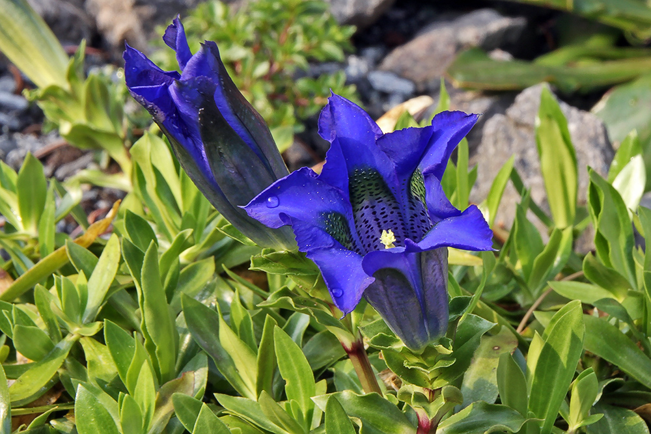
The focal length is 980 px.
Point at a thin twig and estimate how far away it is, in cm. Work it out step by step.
Position in the image: (541, 300)
Opposite edges: (515, 328), (582, 271)
Apparent size = √((582 - 515)² + (328 - 271)²) = 88 px
Real size ≈ 1.9 cm
Depth = focal length · real size / apparent size = 980 · 1.9 / 88 = 21.2 cm
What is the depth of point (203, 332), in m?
0.200
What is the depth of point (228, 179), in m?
0.161
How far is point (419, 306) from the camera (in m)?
0.156
